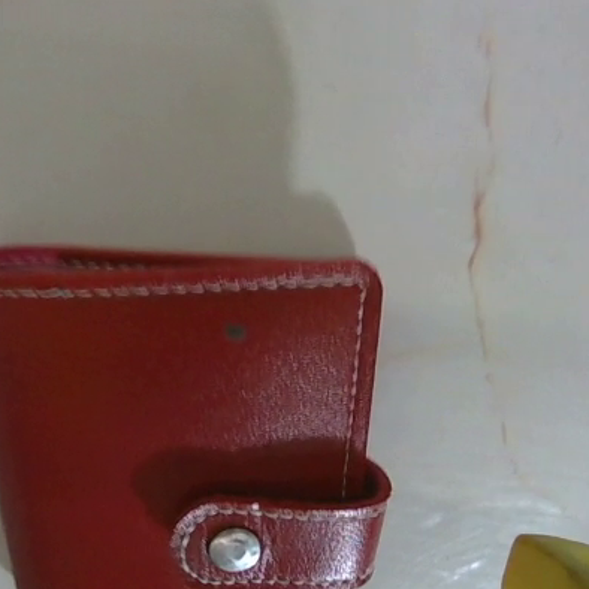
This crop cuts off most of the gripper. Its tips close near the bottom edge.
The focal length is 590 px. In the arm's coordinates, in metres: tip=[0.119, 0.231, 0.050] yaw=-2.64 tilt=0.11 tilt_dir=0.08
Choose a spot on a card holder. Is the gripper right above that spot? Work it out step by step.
Card holder: at (168, 447)
Where the gripper would land: (231, 517)
Gap right in the picture: about -0.012 m
Gap up in the picture: about 0.012 m
Picture right, in the arm's axes = (cos(yaw), sin(yaw)) = (cos(-2.64), sin(-2.64)) = (-0.877, -0.481)
Picture up, in the arm's axes = (-sin(yaw), cos(yaw)) = (0.481, -0.877)
Move = gap right * picture right + gap up * picture up = -0.012 * (-0.877, -0.481) + 0.012 * (0.481, -0.877) = (0.016, -0.005) m
Target = tip + move = (0.119, 0.231) + (0.016, -0.005) = (0.135, 0.226) m
Length of the move = sqrt(0.016^2 + (-0.005)^2) = 0.017 m
Lined up (within 0.02 m)? 0.017 < 0.02, so yes
